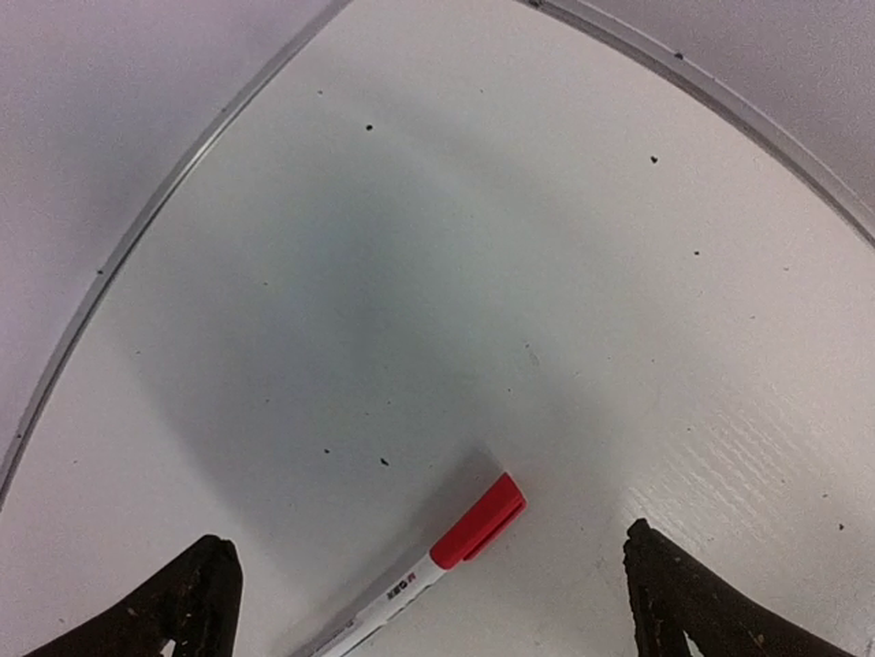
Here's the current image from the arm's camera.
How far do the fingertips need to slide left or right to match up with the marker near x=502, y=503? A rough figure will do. Right by 24 mm.
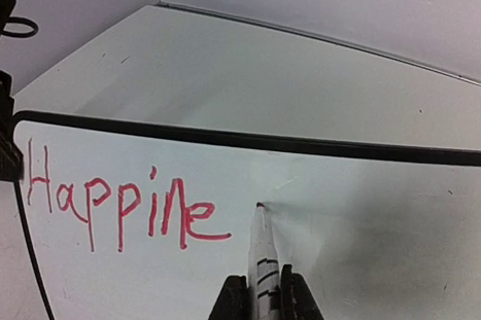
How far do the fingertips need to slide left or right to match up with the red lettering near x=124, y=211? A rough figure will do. Left by 72 mm.
